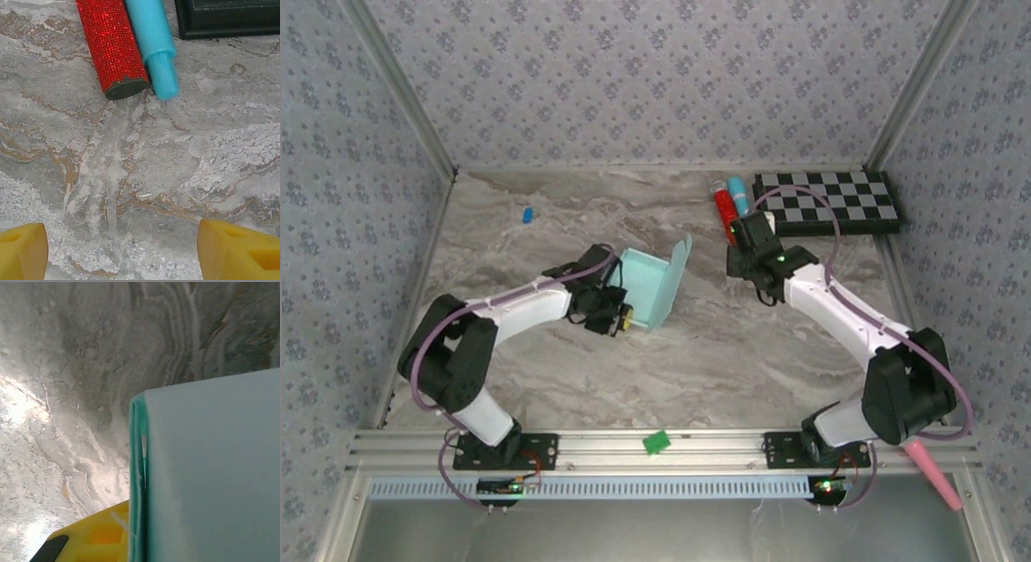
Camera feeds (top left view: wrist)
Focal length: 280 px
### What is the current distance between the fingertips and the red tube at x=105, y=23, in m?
0.184 metres.

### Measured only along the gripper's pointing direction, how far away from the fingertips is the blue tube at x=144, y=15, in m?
0.186 metres.

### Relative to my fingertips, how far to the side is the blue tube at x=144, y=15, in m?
Right: 0.020 metres.

